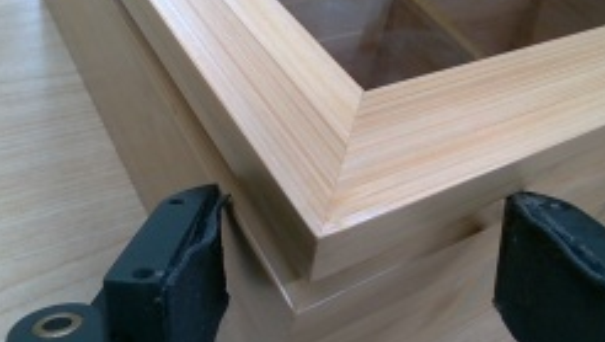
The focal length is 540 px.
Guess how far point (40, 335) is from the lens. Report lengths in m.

0.065 meters

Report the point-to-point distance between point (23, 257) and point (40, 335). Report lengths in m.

0.117 meters

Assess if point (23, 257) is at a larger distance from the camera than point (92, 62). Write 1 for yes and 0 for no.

0

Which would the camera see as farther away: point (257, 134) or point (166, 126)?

Point (166, 126)

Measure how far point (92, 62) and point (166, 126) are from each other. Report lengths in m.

0.083 meters

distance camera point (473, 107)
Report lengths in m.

0.096 meters

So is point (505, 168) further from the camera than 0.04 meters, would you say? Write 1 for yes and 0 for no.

1

